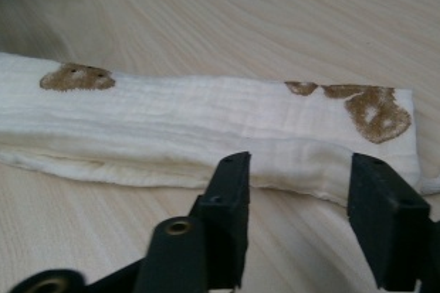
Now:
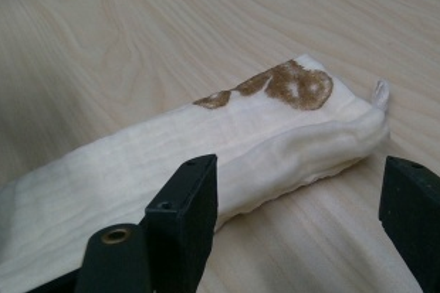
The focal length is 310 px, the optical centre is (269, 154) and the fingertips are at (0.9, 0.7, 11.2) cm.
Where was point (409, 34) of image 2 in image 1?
[386, 33]
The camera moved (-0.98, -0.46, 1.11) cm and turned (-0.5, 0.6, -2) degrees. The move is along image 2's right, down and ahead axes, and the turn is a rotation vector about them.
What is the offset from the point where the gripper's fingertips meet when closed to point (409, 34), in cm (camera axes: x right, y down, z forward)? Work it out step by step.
Match in image 1: (386, 33)
Lens distortion: small
With the camera's turn undone = (386, 33) rotated by (0.5, -0.6, 2) degrees = (387, 34)
Parallax in x = 387 − 409 = -22 px
Pixels from centre = 387 − 269 = 118 px
Depth = (focal length × move right − pixels from centre × move ahead) ÷ parallax = (310 × (-0.98) − 118 × 1.11) ÷ (-22) = (-303.8 − 130.98) ÷ (-22) = -434.78 ÷ (-22) = 19.8 cm
Right of the camera = (x − centre x) × depth ÷ focal length = (409 − 269) × 19.8 ÷ 310 = 8.9 cm
Down from the camera = (y − centre y) × depth ÷ focal length = (34 − 154) × 19.8 ÷ 310 = -7.7 cm
From the fingertips = (right, down, depth) − fingertips = (8.9, -7.7, 19.8) − (0.9, 0.7, 11.2) = (8.0, -8.4, 8.6) cm
Between the fingers? no
